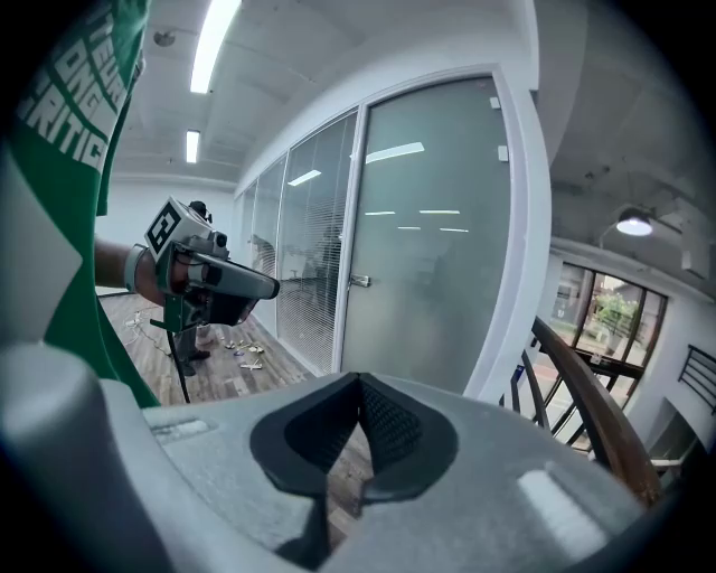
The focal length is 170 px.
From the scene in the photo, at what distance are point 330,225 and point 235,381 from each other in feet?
5.14

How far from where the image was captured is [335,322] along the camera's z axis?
4.079 feet

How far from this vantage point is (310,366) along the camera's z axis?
155.2 centimetres

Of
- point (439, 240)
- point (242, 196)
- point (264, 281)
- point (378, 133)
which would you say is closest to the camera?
point (264, 281)

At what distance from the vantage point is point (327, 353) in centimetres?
137.2

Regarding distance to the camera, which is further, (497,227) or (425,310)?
(425,310)

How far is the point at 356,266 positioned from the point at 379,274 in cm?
19.2

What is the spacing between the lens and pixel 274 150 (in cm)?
184.7

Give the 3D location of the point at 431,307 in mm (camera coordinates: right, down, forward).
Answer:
(366, 102, 809)

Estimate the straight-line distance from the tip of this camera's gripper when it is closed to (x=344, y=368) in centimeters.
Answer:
132.1

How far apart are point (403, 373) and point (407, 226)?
2.761 ft

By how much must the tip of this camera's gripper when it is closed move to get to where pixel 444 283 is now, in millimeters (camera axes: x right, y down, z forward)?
(419, -68, 652)

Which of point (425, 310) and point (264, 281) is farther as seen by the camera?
point (425, 310)

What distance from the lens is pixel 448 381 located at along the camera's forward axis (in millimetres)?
758

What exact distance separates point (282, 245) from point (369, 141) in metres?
1.30

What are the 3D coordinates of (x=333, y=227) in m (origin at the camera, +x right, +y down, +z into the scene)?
(-0.177, -0.431, 1.193)

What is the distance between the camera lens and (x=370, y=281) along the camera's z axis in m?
1.05

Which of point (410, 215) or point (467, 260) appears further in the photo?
point (410, 215)

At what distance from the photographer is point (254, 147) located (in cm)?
256.2

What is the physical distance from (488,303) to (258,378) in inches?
70.41

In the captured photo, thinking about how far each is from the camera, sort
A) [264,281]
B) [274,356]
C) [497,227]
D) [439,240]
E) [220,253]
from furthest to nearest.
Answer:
1. [274,356]
2. [439,240]
3. [497,227]
4. [220,253]
5. [264,281]

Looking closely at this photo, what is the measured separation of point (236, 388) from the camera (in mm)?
1120

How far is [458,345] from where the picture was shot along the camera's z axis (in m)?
0.72

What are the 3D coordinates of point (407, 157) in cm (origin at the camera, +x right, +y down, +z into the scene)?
(28.0, -73.4, 80.4)

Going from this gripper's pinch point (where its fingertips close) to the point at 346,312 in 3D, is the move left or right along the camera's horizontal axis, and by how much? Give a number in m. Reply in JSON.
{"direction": "left", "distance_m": 0.079}

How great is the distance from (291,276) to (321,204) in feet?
2.53

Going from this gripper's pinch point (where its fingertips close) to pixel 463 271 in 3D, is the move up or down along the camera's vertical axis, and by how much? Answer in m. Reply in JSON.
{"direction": "up", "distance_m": 0.123}
